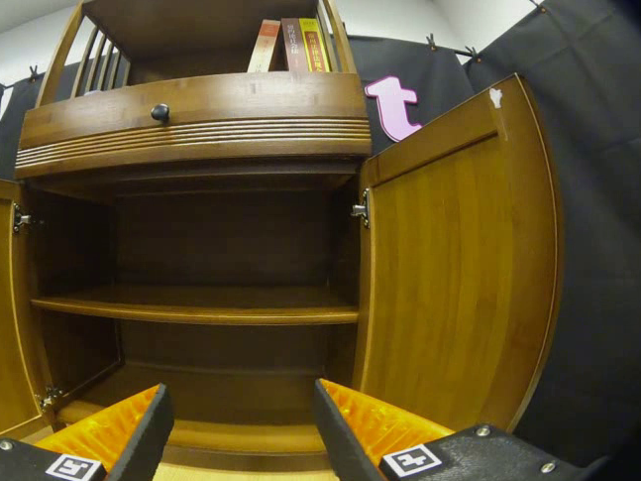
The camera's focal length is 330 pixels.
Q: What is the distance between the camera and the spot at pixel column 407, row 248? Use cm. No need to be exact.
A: It's roughly 32 centimetres from the lens.
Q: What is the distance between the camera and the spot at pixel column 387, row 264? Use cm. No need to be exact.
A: It's roughly 37 centimetres from the lens.
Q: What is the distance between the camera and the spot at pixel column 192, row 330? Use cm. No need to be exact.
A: It's roughly 78 centimetres from the lens.
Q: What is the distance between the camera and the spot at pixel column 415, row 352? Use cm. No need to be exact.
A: It's roughly 29 centimetres from the lens.
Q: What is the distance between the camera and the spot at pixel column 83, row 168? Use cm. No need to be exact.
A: It's roughly 32 centimetres from the lens.
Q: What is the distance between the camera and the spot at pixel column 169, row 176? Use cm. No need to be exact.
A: It's roughly 38 centimetres from the lens.
